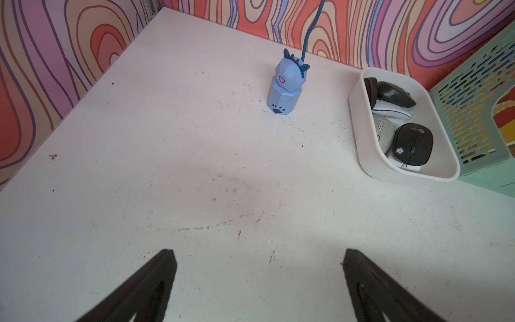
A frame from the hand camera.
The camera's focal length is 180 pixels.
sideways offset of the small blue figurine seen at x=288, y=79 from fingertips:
right by 0.053 meters
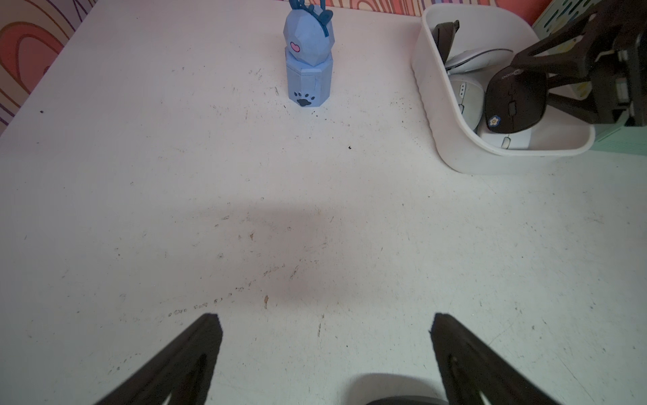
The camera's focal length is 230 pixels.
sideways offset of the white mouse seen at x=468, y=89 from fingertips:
right by 0.190 meters
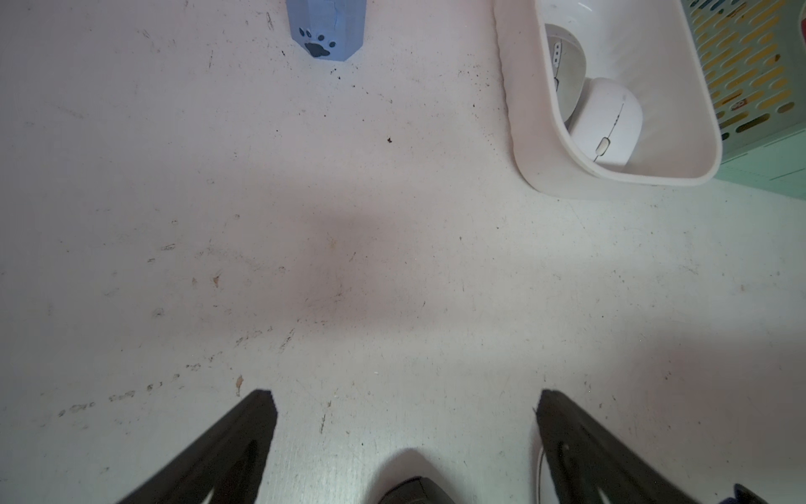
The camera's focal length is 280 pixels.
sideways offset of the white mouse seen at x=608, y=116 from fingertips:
right by 0.182 meters
